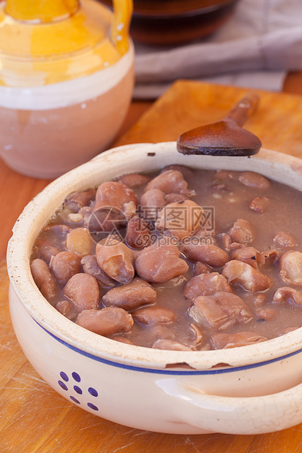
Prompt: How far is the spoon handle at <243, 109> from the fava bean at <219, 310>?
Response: 20.9 cm

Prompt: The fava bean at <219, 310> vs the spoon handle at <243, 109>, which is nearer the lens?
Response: the fava bean

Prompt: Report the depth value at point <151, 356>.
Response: 40.0 cm

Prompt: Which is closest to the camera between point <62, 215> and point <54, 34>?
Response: point <62, 215>

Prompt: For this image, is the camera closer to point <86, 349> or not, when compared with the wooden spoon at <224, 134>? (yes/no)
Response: yes

